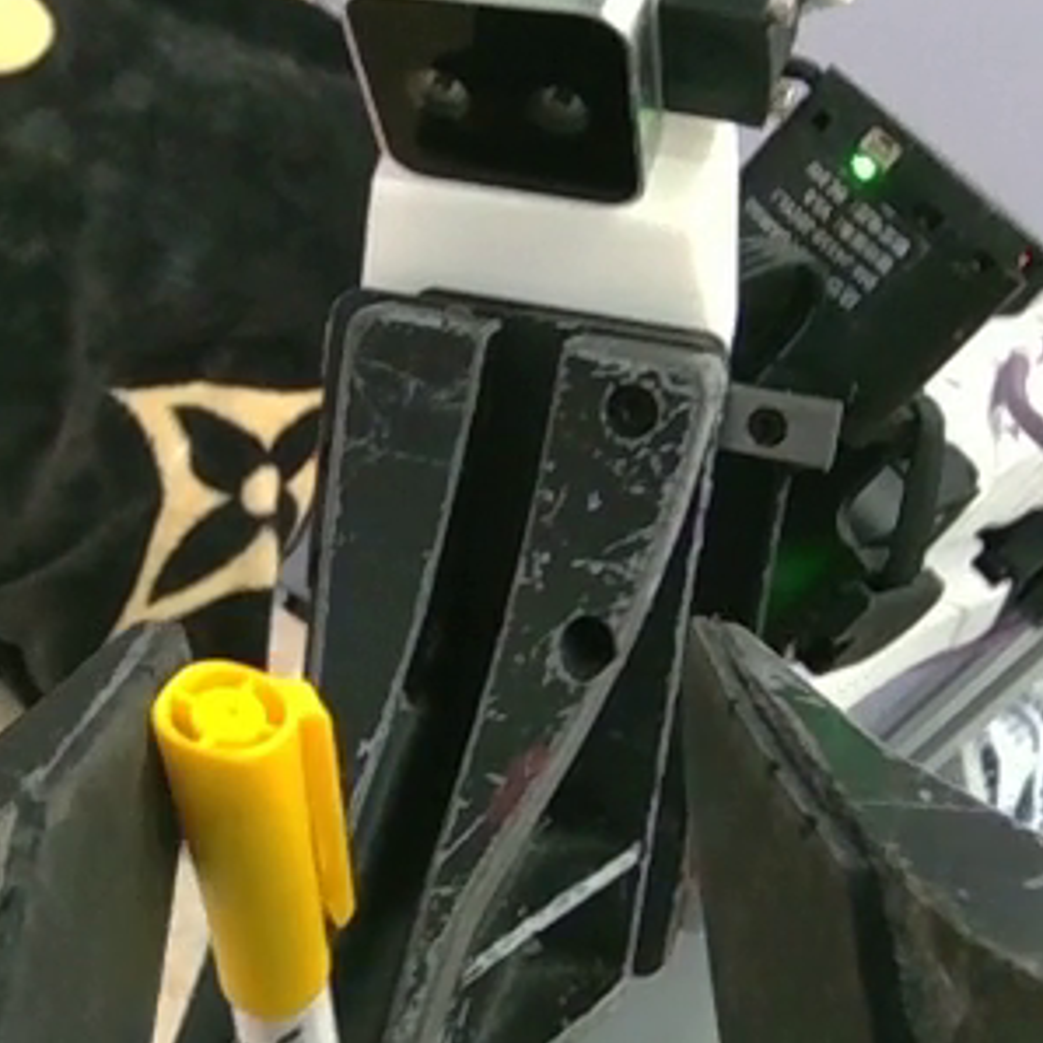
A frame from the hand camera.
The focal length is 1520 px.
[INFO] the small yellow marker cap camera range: 12.9cm
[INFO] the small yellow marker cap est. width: 1.5cm
